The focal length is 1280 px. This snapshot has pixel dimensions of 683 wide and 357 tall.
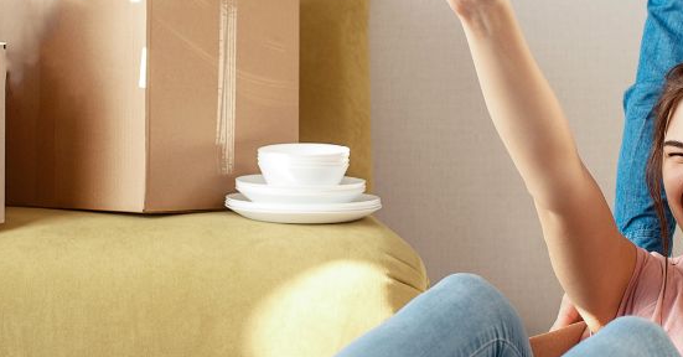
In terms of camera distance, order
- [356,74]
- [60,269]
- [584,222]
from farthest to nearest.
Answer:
[356,74]
[60,269]
[584,222]

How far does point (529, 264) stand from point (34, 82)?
1227 mm

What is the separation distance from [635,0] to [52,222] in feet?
4.84

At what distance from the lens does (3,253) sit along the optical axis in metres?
1.91

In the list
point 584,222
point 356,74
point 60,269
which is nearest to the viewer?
point 584,222

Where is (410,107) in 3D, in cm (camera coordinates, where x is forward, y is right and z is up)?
(285, 15, 16)

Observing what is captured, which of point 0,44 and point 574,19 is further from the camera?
point 574,19

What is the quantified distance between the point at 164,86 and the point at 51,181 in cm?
30

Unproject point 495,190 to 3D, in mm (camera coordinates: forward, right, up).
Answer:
(2882, 344, -27)

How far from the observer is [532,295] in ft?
9.55

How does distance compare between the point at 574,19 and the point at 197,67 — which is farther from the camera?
the point at 574,19

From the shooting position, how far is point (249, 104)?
2.24 metres

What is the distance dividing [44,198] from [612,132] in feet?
4.33

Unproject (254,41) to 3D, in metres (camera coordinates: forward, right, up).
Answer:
(2.24, -0.15, 0.24)

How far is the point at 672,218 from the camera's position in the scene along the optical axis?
5.40 ft

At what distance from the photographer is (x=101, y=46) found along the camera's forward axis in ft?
7.01

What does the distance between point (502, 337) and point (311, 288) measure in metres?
0.71

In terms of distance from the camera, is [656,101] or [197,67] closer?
[656,101]

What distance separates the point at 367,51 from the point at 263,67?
0.47 meters

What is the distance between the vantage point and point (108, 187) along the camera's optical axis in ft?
7.06

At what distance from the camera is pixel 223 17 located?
7.18ft

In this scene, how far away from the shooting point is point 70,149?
7.22 ft

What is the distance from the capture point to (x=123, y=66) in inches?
83.0
